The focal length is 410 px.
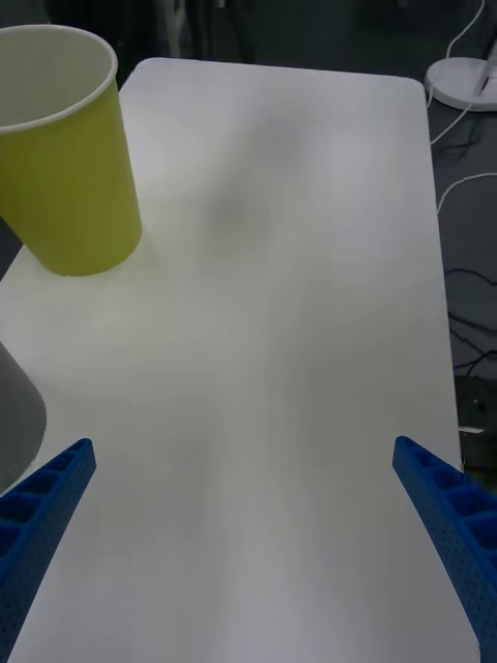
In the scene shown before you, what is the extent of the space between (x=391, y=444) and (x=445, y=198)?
159.6 centimetres

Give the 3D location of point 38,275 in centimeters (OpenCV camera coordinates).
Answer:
(-28.9, -8.2, 56.4)

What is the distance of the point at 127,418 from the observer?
17.83 inches

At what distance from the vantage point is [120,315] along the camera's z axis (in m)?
0.527

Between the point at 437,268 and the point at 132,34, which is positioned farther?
the point at 132,34

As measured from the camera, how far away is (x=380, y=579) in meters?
0.367

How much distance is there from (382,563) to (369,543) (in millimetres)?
19

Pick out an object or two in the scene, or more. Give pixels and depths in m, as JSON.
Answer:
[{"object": "green bin", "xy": [71, 176], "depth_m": 0.424}]

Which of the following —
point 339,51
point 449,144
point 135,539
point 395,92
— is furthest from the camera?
point 339,51

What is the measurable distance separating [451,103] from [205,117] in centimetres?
185.3

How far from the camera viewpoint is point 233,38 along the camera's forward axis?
8.248 ft

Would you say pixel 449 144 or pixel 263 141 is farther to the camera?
pixel 449 144

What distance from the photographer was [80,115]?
38.0cm

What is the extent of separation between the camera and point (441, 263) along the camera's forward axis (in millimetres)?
567

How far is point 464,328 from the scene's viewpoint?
4.464 ft

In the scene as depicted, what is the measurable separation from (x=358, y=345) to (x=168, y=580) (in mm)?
324

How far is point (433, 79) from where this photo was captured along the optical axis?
2105mm

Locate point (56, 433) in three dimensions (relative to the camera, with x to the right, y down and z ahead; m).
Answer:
(-0.209, 0.110, 0.445)
